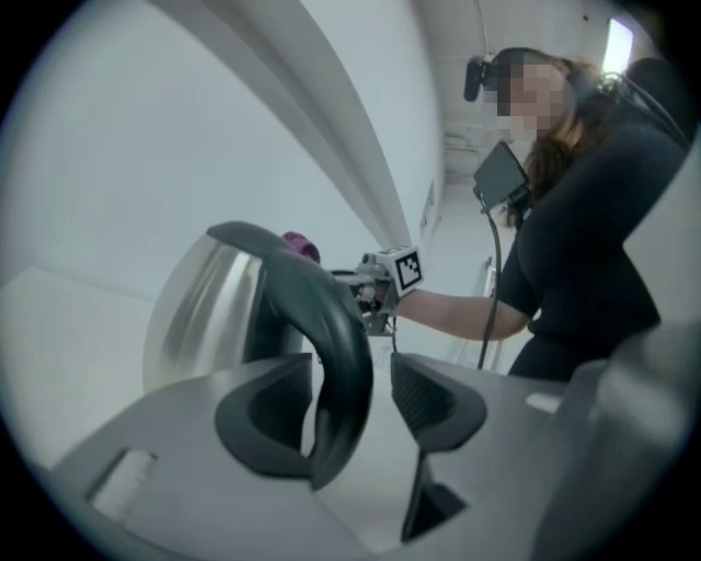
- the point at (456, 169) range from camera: 1533 mm
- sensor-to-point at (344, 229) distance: 647 mm
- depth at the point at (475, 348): 1198 mm
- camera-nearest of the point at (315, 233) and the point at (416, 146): the point at (315, 233)
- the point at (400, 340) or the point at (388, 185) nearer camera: the point at (388, 185)
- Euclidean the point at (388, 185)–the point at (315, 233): 346 mm
